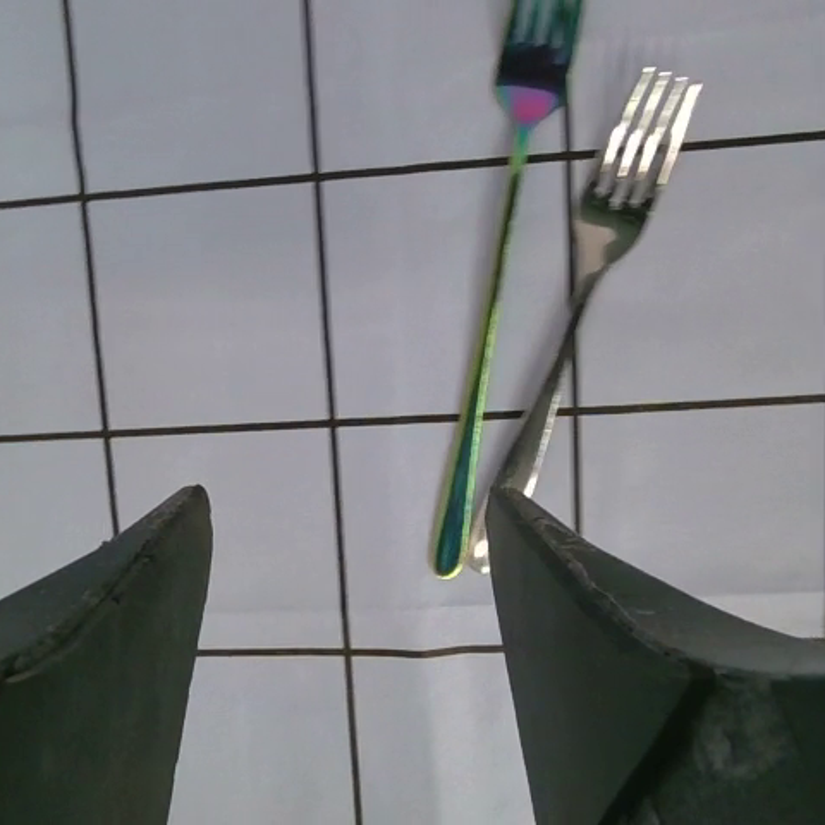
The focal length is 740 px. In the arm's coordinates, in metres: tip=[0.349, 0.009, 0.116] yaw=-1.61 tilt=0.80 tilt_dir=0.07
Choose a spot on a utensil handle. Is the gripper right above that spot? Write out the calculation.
Utensil handle: at (456, 506)
Going straight down, the gripper lands at: (386, 440)
Gap right in the image ≈ 0.024 m
Gap up in the image ≈ -0.022 m
Image right, in the arm's axes = (cos(yaw), sin(yaw)) = (cos(-1.61), sin(-1.61)) = (-0.039, -0.999)
Image up, in the arm's axes = (-sin(yaw), cos(yaw)) = (0.999, -0.039)
Move = gap right · image right + gap up · image up = 0.024 · (-0.039, -0.999) + (-0.022) · (0.999, -0.039) = (-0.023, -0.023) m
Goal = tip + move = (0.349, 0.009) + (-0.023, -0.023) = (0.326, -0.014) m
Distance to move = √((-0.023)² + (-0.023)²) = 0.033 m
Lined up (within 0.02 m)? 0.033 ≥ 0.02, so no
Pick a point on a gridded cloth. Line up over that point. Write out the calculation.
Gridded cloth: at (107, 219)
Going straight down, the gripper lands at: (386, 440)
Gap right in the image ≈ -0.097 m
Gap up in the image ≈ 0.077 m
Image right, in the arm's axes = (cos(yaw), sin(yaw)) = (cos(-1.61), sin(-1.61)) = (-0.039, -0.999)
Image up, in the arm's axes = (-sin(yaw), cos(yaw)) = (0.999, -0.039)
Move = gap right · image right + gap up · image up = -0.097 · (-0.039, -0.999) + 0.077 · (0.999, -0.039) = (0.081, 0.094) m
Goal = tip + move = (0.349, 0.009) + (0.081, 0.094) = (0.430, 0.103) m
Distance to move = √(0.081² + 0.094²) = 0.124 m
Lined up already (within 0.02 m)? 0.124 ≥ 0.02, so no
